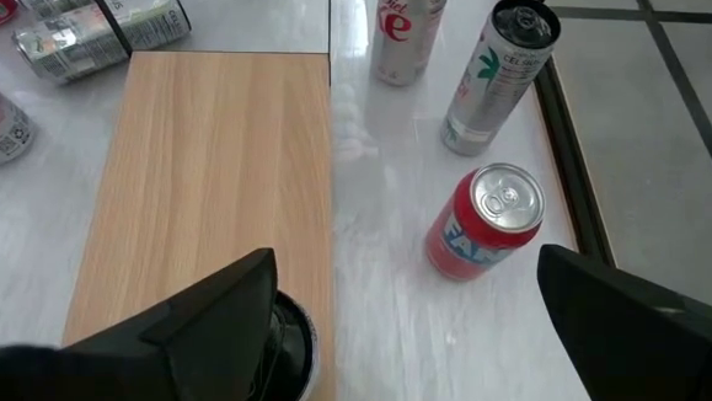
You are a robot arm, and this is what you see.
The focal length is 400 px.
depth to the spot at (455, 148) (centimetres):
42.3
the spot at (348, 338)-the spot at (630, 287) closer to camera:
spot at (630, 287)
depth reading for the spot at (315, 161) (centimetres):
36.7
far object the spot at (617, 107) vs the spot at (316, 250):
spot at (617, 107)
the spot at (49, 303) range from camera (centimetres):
34.6
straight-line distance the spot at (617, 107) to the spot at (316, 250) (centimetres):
169.5
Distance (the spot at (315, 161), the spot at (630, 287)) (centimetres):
30.6
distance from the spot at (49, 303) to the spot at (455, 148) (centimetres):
40.1
